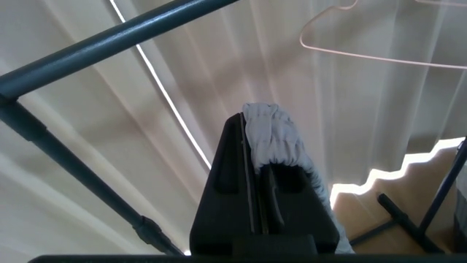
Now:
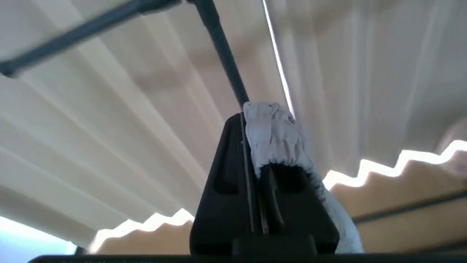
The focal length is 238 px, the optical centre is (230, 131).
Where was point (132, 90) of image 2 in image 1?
[18, 171]
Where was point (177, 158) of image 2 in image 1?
[94, 232]
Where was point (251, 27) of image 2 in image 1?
[145, 98]
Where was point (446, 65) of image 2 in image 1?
[344, 114]
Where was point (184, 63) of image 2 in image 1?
[77, 137]
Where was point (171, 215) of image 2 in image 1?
out of view
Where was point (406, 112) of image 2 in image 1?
[322, 156]
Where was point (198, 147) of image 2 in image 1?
[116, 217]
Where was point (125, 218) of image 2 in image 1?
out of view
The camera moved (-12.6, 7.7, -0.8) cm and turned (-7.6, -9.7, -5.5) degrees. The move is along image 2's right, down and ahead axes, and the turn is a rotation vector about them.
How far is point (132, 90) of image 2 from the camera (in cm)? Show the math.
In image 1: (18, 171)
Lens distortion: small
With the camera's turn undone = (18, 171) rotated by (7.6, 9.7, 5.5) degrees = (81, 120)
Parallax in x = 81 - 132 = -51 px
Pixels from centre = 81 - 230 = -149 px
Depth = (focal length * move right - pixels from centre * move ahead) / parallax = (238 * (-12.6) - (-149) * (-0.8)) / (-51) = (-2998.8 - 119.2) / (-51) = -3118 / (-51) = 61.1 cm
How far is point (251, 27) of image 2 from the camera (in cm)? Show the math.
In image 1: (145, 98)
Lens distortion: small
With the camera's turn undone = (145, 98) rotated by (7.6, 9.7, 5.5) degrees = (191, 61)
Parallax in x = 191 - 251 = -60 px
Pixels from centre = 191 - 230 = -39 px
Depth = (focal length * move right - pixels from centre * move ahead) / parallax = (238 * (-12.6) - (-39) * (-0.8)) / (-60) = (-2998.8 - 31.2) / (-60) = -3030 / (-60) = 50.5 cm
